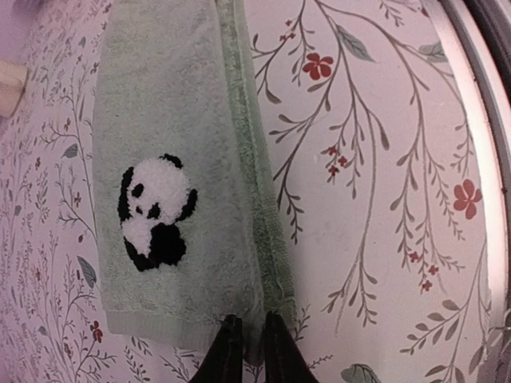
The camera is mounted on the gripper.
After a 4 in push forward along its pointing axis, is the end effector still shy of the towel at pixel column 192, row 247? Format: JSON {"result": false}
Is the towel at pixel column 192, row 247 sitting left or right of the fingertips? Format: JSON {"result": "left"}
